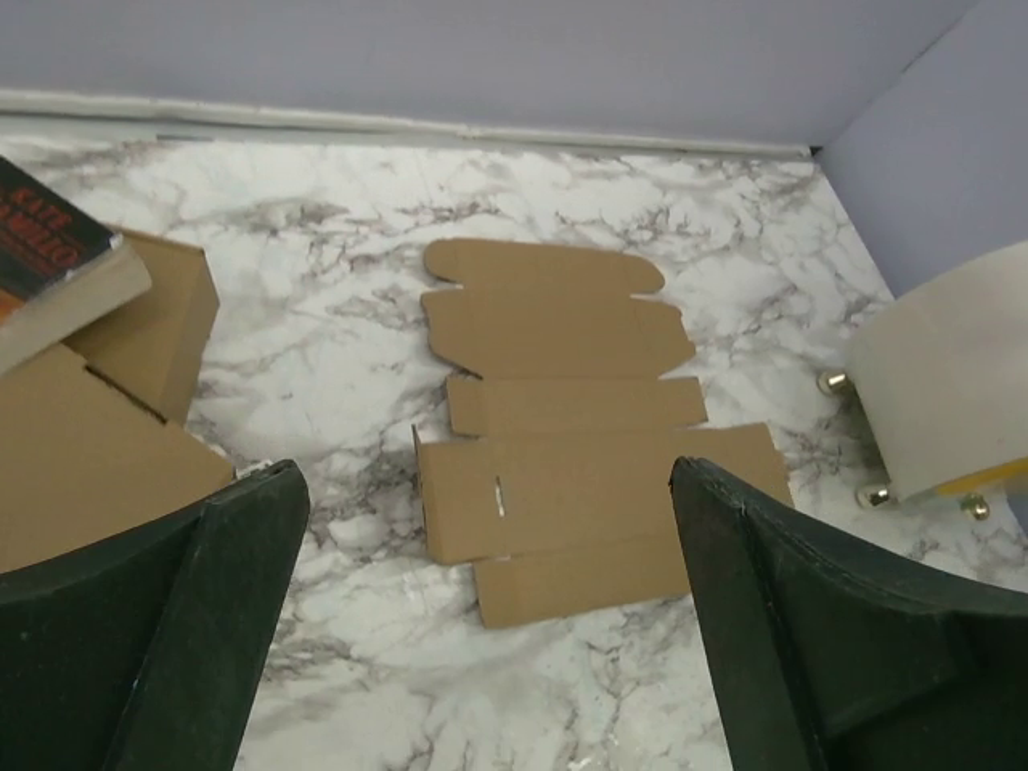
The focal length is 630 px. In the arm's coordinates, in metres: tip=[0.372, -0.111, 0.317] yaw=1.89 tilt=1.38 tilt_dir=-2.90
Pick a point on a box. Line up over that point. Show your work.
Box: at (554, 501)
Spot straight below the gripper: (323, 631)
Error right in the image ≈ 0.163 m
Error up in the image ≈ 0.103 m
Image right, in the arm's axes = (cos(yaw), sin(yaw)) = (cos(1.89), sin(1.89)) = (-0.314, 0.949)
Image up, in the arm's axes = (-sin(yaw), cos(yaw)) = (-0.949, -0.314)
Move = error right × image right + error up × image up = 0.163 × (-0.314, 0.949) + 0.103 × (-0.949, -0.314) = (-0.149, 0.122) m
New position = tip + move = (0.372, -0.111) + (-0.149, 0.122) = (0.223, 0.011) m
Length of the move = √((-0.149)² + 0.122²) = 0.193 m
Lined up before moving (within 0.02 m)? 0.193 ≥ 0.02, so no
